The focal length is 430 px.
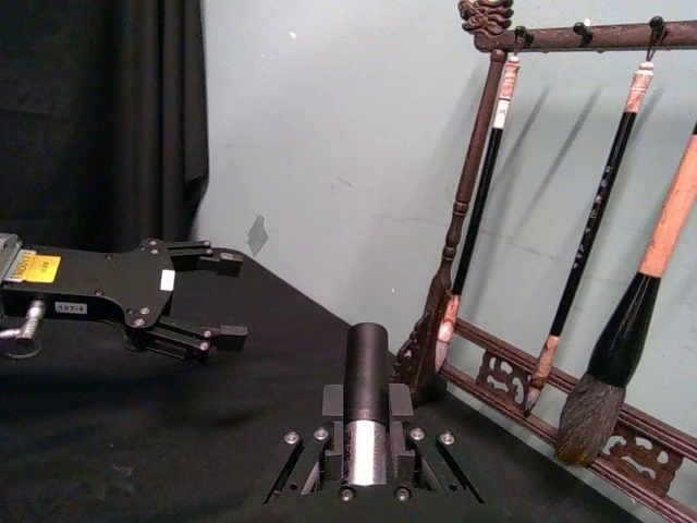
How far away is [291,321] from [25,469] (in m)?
0.314

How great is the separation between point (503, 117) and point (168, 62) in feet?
2.453

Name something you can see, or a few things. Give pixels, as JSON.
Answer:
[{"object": "water-based marker", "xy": [367, 372]}]

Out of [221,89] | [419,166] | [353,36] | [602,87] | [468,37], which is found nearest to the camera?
[602,87]

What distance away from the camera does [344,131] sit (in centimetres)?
56.5

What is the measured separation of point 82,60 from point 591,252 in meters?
0.876

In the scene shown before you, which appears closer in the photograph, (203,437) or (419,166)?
(203,437)

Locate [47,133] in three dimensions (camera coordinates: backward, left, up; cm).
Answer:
(-76.8, 54.0, 23.2)

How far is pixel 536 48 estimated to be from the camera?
308 mm

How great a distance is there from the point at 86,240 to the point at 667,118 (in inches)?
37.51

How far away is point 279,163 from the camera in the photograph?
0.690 meters

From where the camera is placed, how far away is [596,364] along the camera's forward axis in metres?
0.272

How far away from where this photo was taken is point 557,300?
0.369 meters

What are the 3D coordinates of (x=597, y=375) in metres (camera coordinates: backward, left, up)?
(-0.271, -0.160, -0.072)

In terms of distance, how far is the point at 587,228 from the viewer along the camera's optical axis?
0.280m

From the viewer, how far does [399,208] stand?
50.0cm

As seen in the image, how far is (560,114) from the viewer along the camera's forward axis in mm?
354
